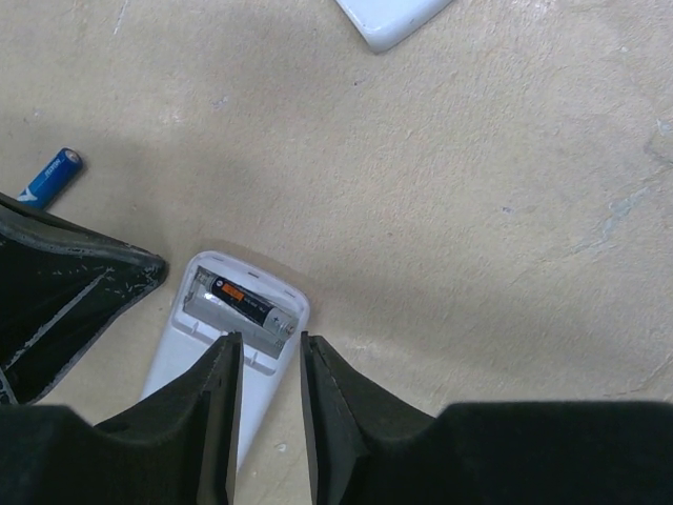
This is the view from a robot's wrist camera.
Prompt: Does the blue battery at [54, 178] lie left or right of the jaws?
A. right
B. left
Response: B. left

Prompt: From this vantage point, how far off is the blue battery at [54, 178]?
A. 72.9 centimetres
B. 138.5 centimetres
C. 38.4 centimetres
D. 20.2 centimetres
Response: D. 20.2 centimetres

